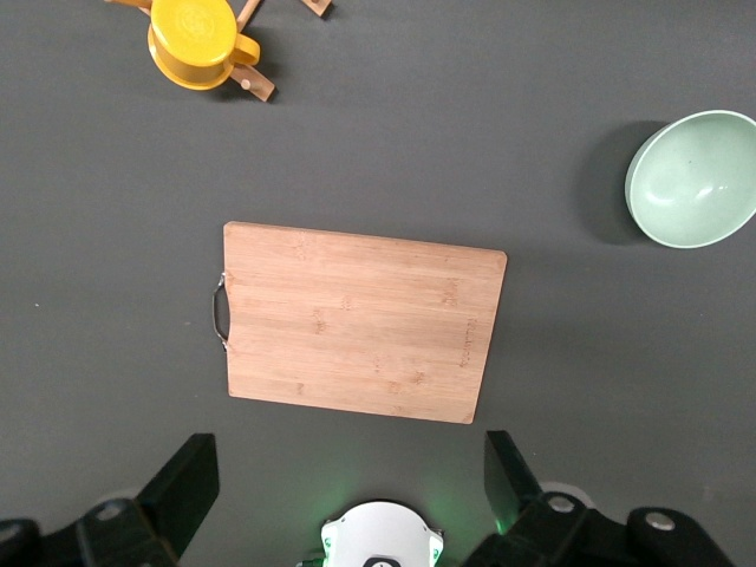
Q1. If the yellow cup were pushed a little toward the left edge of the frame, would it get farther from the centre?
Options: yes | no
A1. yes

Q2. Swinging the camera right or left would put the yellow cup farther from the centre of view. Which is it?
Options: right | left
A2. right

